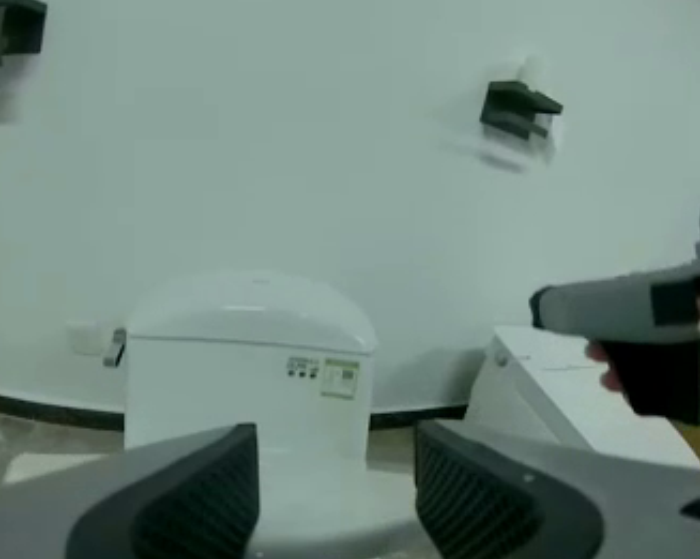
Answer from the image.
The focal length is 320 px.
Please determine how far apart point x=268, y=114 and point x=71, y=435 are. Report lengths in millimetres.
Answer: 1065 millimetres
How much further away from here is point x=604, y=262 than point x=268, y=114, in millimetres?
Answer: 482 millimetres
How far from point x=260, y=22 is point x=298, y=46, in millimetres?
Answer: 88 millimetres
